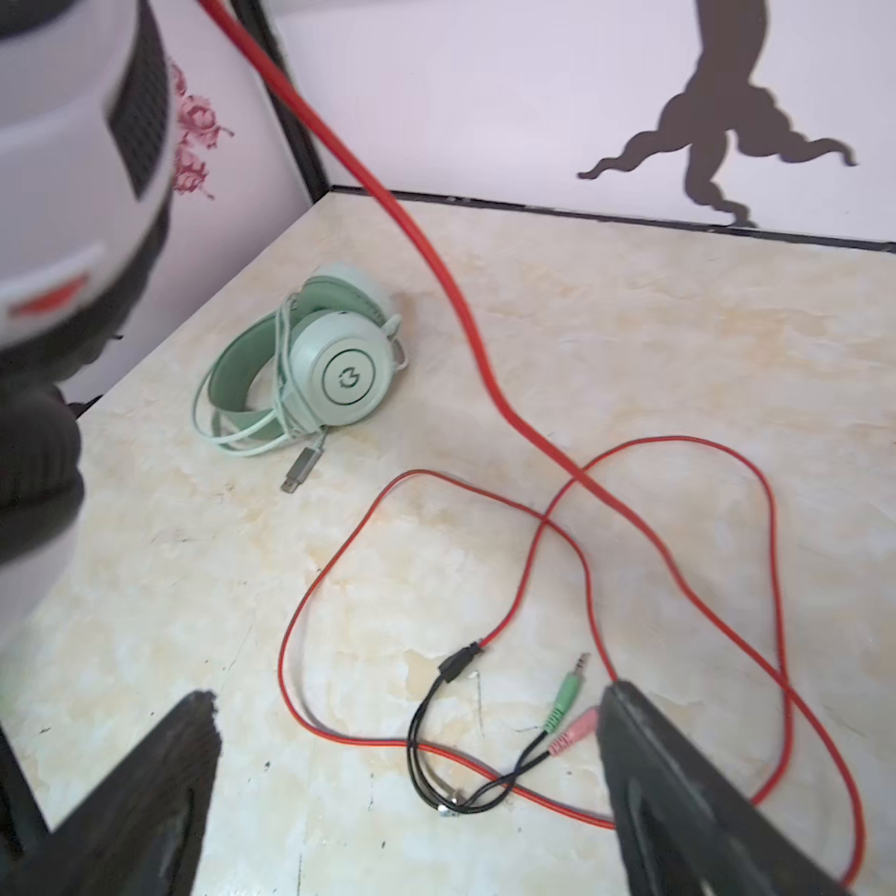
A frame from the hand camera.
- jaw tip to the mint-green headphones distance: 0.357 m
